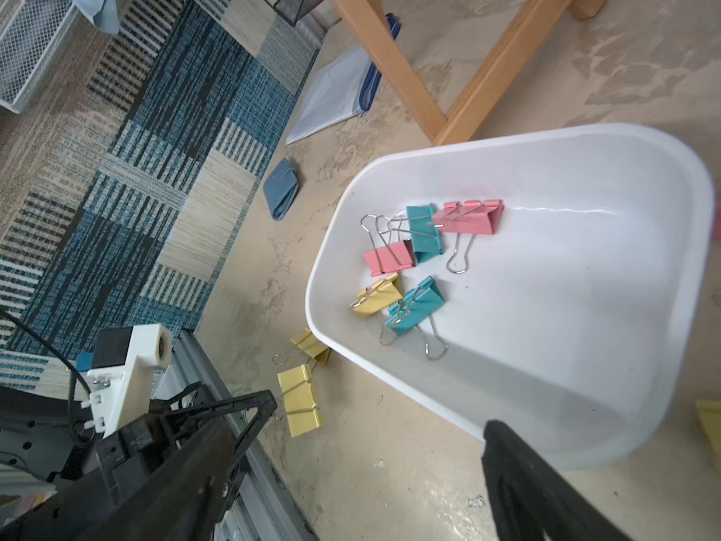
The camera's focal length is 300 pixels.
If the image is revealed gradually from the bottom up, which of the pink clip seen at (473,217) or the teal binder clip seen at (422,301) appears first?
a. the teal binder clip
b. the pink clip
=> a
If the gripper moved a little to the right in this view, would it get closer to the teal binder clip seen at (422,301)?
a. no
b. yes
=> b
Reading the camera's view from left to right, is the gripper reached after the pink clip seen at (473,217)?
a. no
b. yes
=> a
